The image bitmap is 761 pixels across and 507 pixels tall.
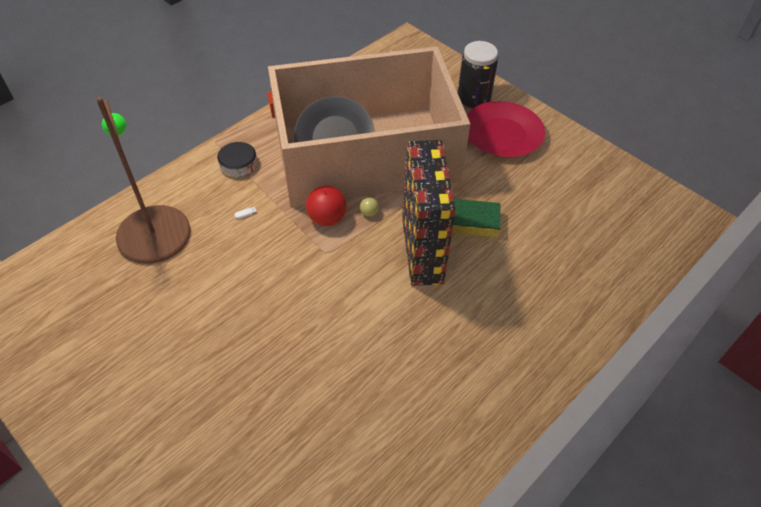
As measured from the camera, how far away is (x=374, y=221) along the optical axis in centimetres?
142.8

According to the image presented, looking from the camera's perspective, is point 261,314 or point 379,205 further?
point 379,205

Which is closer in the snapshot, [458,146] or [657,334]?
[657,334]

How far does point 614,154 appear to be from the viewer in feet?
5.122

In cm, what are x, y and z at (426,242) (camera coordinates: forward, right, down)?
(122.1, 8.4, -2.1)

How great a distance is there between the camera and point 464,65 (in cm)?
157.1

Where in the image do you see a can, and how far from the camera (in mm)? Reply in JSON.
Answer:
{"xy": [237, 159], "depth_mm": 1483}

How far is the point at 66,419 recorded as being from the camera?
1.155 metres

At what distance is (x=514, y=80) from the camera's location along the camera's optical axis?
116.50 inches

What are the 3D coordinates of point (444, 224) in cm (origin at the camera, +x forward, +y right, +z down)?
(118.5, 11.2, -5.1)

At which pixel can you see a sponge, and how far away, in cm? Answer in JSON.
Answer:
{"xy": [477, 218], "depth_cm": 139.8}

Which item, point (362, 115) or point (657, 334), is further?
point (362, 115)

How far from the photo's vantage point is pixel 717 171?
8.664ft

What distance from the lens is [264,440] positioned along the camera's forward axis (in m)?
1.138

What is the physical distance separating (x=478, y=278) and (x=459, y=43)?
2.050 m

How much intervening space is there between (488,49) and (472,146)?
22.7 centimetres

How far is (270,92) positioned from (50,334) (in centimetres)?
73.0

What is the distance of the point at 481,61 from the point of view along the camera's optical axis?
5.044 ft

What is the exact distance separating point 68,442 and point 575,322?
3.035 feet
